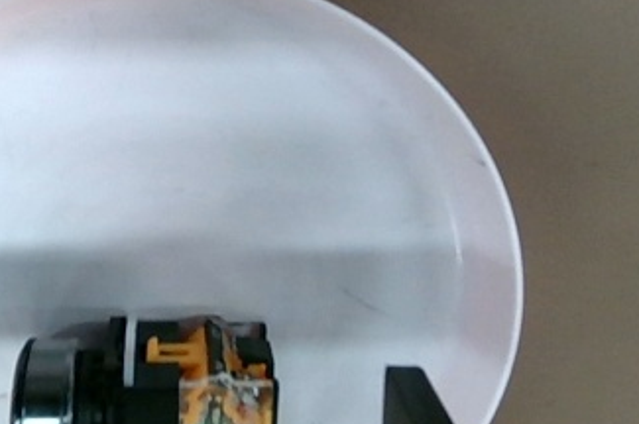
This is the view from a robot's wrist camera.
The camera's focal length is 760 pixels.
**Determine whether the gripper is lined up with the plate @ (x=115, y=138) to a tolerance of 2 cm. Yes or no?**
no

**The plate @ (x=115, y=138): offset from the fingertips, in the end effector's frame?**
1.5 cm to the left, 4.8 cm up, 3.8 cm forward

